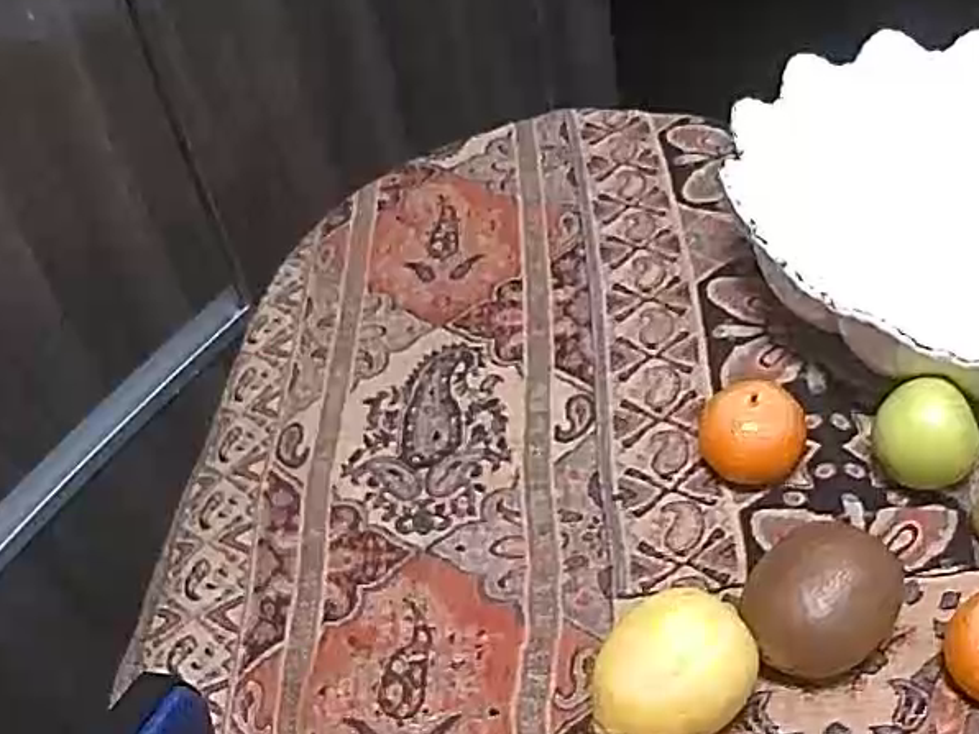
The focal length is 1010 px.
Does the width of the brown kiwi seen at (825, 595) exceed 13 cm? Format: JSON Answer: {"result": false}
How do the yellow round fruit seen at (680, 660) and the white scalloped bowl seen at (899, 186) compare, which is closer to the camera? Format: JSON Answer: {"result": "yellow round fruit"}
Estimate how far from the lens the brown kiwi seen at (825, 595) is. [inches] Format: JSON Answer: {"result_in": 14.0}
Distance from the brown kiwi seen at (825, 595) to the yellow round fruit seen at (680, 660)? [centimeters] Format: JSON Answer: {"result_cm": 6.0}
